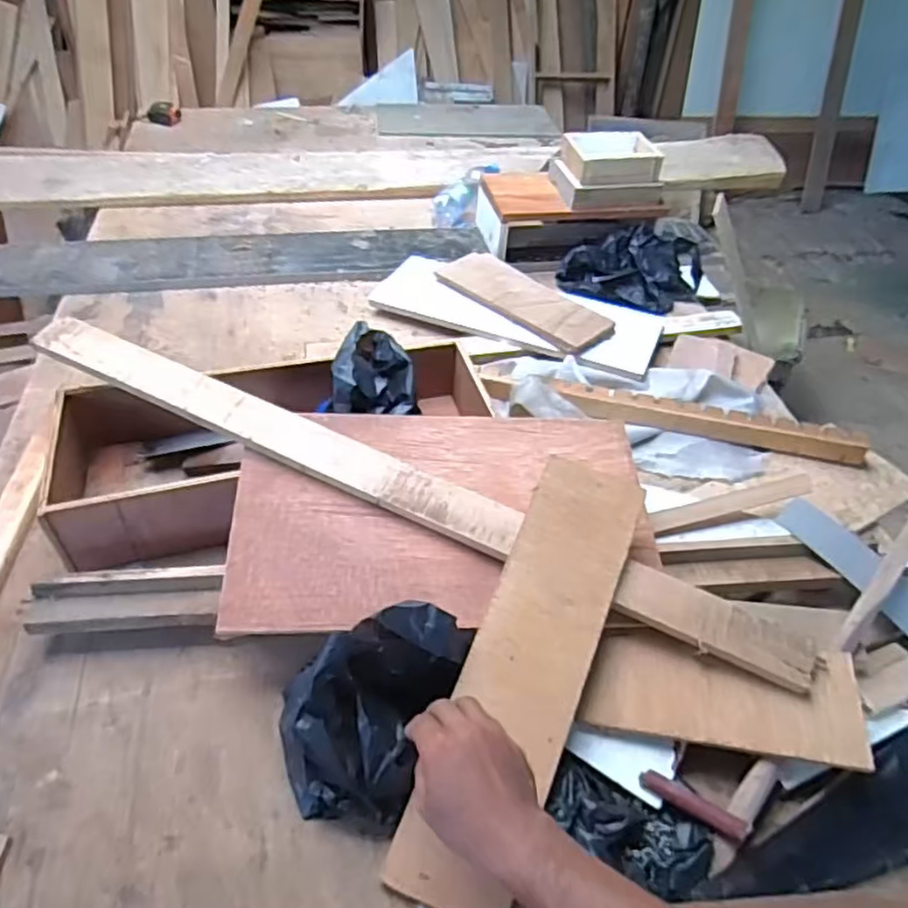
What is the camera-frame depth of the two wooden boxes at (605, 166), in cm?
137.6
